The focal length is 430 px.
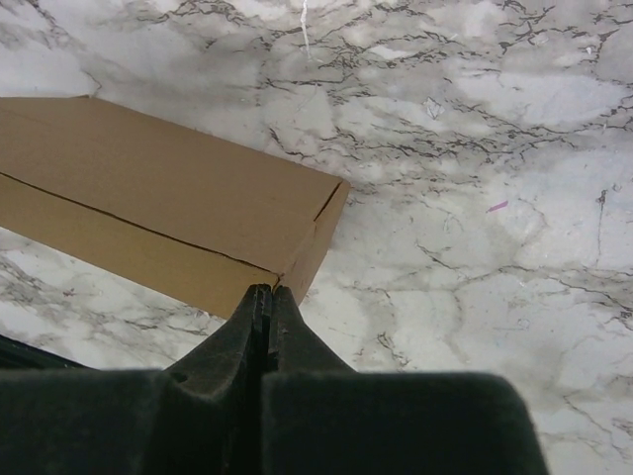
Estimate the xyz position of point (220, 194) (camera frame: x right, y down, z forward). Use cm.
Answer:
(-4.2, -1.9, 18.6)

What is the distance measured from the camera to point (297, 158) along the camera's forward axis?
0.259m

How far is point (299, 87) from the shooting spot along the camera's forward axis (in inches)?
9.55

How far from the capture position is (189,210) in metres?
0.166

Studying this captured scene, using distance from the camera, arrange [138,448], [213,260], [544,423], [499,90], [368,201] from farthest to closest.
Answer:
1. [544,423]
2. [368,201]
3. [499,90]
4. [213,260]
5. [138,448]

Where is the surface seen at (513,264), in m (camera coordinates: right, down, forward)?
(0.114, 0.016, 0.255)

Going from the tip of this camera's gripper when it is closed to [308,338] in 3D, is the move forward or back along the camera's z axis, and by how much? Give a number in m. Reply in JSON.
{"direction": "back", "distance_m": 0.054}

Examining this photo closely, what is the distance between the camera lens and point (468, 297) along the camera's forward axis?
0.268 metres

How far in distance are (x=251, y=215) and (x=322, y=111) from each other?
0.323 feet

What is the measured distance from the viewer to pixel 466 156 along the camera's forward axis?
23.8 cm

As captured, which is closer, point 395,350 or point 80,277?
point 395,350

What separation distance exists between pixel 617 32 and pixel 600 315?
0.490 feet

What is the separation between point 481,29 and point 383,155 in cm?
7.7

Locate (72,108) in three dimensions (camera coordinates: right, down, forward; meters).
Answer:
(-0.138, -0.073, 0.233)

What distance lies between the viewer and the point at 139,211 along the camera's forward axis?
0.156 m

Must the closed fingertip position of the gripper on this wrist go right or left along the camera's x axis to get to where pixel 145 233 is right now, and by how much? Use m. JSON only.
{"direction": "left", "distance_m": 0.058}

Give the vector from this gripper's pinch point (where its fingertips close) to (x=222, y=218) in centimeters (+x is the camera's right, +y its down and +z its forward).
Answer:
(-2.2, -2.7, 1.8)

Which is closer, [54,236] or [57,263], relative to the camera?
[54,236]

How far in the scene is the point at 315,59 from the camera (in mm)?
235

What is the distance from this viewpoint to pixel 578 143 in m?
0.224

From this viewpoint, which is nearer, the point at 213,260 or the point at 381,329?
the point at 213,260

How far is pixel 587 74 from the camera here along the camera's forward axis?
0.696 ft

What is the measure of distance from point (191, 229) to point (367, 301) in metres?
0.159

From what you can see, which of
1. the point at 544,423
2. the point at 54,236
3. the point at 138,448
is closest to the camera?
the point at 138,448

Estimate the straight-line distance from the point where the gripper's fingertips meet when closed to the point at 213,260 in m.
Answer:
0.041

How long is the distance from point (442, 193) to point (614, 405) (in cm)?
17.3

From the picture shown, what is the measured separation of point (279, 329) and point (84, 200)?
102 millimetres
